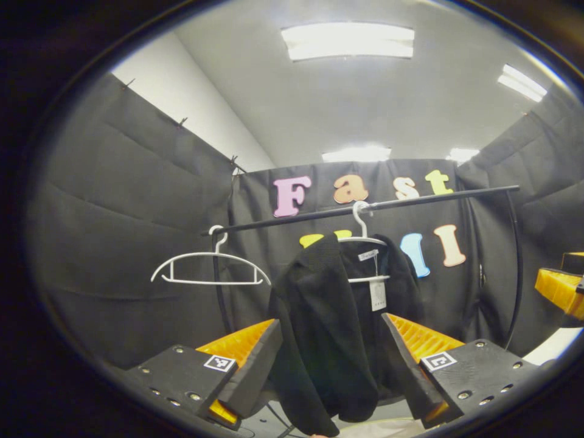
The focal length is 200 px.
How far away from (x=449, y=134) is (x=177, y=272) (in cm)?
368.5

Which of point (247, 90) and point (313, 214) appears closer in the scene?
point (313, 214)

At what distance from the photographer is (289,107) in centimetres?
221.1

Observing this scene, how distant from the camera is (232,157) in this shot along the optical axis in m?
1.674

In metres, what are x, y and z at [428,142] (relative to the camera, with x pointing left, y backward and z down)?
(-2.132, -2.352, -1.449)

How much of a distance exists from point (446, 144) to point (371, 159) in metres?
2.146

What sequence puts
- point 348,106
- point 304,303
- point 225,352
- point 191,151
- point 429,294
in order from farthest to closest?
point 348,106, point 191,151, point 429,294, point 304,303, point 225,352

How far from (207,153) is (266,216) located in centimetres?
75.2

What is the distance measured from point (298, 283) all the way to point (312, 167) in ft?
4.378

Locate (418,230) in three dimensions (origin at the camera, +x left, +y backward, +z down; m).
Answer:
(-0.826, -1.089, 0.084)

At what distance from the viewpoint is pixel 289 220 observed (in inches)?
20.91

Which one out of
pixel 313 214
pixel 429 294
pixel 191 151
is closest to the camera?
pixel 313 214

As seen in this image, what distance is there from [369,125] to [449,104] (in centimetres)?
125.7

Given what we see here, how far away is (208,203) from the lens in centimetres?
128.4

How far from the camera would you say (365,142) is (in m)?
2.757

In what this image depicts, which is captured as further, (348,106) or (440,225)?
(348,106)

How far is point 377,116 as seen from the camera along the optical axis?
2.161 m

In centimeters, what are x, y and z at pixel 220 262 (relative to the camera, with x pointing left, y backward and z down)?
(50.0, -124.9, 33.0)

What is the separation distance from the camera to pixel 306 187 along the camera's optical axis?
56.91 inches

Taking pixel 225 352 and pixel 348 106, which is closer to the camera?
pixel 225 352

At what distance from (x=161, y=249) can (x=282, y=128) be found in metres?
2.497

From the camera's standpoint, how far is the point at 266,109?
2.247m

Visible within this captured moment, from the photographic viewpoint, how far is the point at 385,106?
1934 mm
